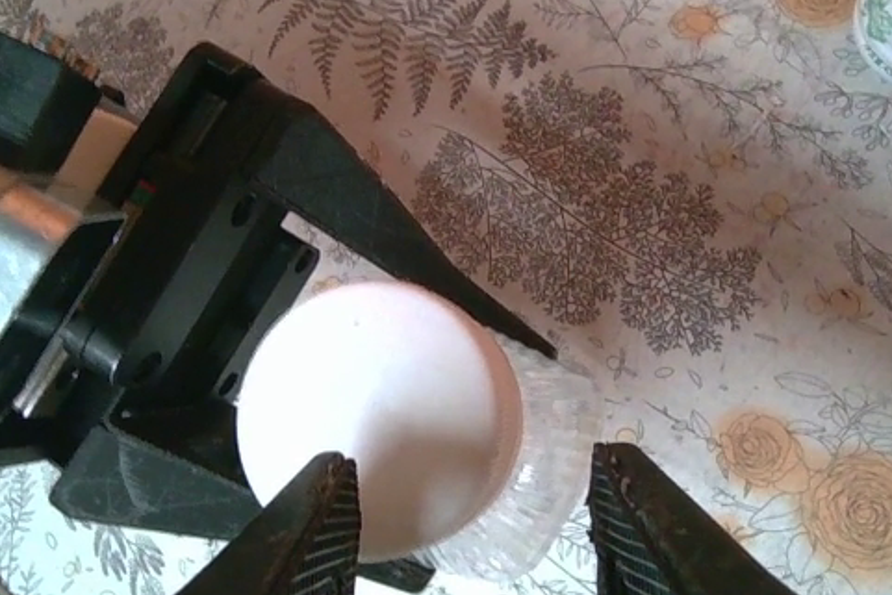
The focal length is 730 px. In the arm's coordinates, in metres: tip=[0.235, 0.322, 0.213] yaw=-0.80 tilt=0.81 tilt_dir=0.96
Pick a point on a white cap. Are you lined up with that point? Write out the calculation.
White cap: pixel (371, 412)
Going straight down, the gripper lands at: (479, 481)
Offset right in the image: about -0.015 m
Offset up in the image: about 0.009 m
Image right, in the arm's axes = (cos(yaw), sin(yaw)) = (cos(-0.80), sin(-0.80)) = (0.697, -0.717)
Image up, in the arm's axes = (-sin(yaw), cos(yaw)) = (0.717, 0.697)
Move = offset right * image right + offset up * image up = -0.015 * (0.697, -0.717) + 0.009 * (0.717, 0.697) = (-0.004, 0.017) m
Goal = tip + move = (0.235, 0.322) + (-0.004, 0.017) = (0.231, 0.339) m
Distance to move = sqrt((-0.004)^2 + 0.017^2) = 0.017 m
Lined up (within 0.02 m)? 0.017 < 0.02, so yes
